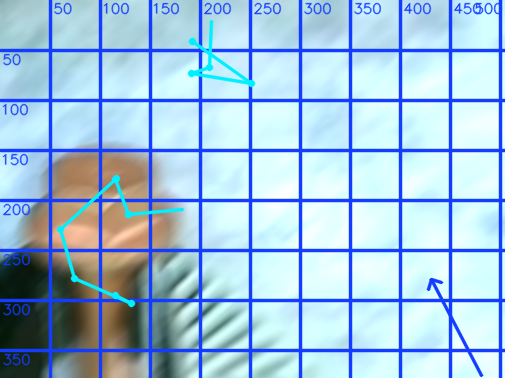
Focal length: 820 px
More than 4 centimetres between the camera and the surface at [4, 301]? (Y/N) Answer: Y
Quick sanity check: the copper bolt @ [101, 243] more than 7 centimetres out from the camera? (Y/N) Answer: Y
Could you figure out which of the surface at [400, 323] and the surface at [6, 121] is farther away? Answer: The surface at [400, 323]
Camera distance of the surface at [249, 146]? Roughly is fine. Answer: 11 centimetres
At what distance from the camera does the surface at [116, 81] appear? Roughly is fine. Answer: 10 centimetres
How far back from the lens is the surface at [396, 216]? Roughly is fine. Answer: 12 centimetres
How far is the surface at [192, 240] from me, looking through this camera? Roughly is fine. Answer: 12 centimetres
